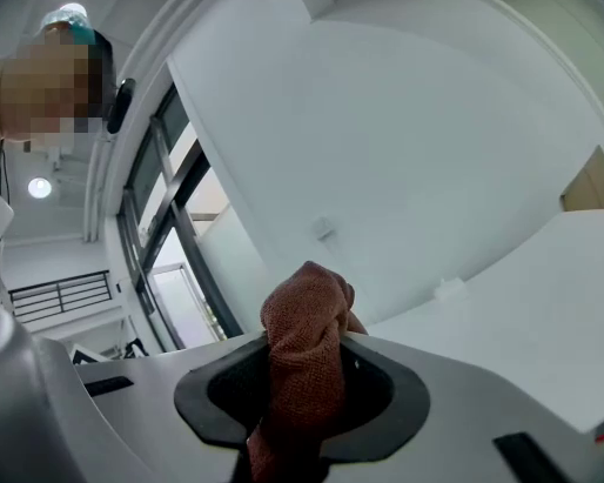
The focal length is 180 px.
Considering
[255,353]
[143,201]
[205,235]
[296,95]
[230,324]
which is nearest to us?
[255,353]

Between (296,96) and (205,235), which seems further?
(205,235)

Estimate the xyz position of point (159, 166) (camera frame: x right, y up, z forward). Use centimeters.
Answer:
(-197.6, 105.7, 197.3)

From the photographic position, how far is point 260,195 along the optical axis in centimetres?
96.9

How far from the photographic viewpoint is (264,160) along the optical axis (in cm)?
94.0

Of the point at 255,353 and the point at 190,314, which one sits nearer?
the point at 255,353

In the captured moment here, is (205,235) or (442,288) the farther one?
(205,235)

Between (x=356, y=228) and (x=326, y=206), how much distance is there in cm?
17.5

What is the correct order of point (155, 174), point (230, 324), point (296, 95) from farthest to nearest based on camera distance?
point (155, 174)
point (230, 324)
point (296, 95)

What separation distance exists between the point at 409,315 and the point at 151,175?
3619mm

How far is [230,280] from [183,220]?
906 millimetres

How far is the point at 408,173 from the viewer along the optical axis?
64.9 centimetres

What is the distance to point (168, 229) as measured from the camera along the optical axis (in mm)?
1978

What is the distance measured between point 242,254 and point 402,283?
4.012 ft

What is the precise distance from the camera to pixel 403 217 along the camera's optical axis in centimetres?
67.3

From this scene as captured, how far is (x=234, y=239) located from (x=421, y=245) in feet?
4.519

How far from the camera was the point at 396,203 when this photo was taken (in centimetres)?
68.1

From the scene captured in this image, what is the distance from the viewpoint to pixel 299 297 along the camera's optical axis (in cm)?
9.5

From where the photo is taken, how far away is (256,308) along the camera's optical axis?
1.465 m

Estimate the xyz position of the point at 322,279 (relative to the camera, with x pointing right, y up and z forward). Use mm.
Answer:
(12, -22, 104)

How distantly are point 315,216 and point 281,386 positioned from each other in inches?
31.18

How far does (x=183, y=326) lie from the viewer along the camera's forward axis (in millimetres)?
2351

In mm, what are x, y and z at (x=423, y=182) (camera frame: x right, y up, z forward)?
(495, 241, 626)
